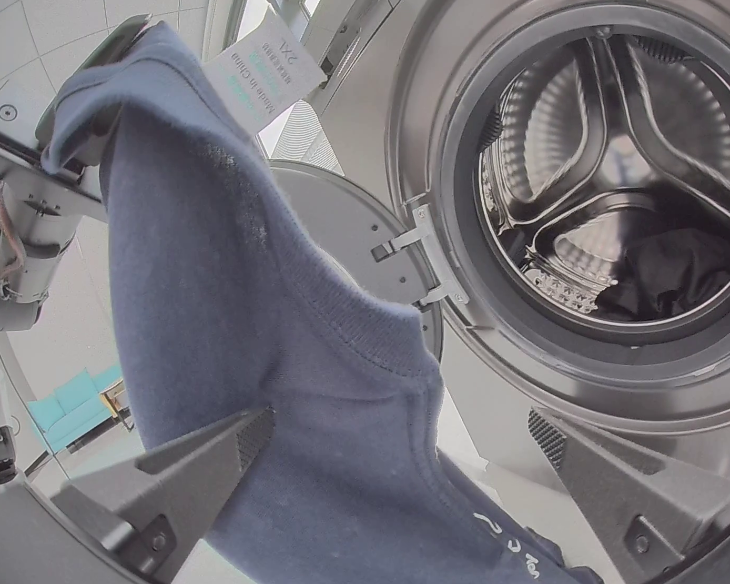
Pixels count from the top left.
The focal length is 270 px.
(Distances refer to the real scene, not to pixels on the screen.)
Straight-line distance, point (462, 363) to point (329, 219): 27.2 cm.
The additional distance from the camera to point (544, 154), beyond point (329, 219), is 8.9 cm.
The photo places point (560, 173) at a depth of 37.3 cm.
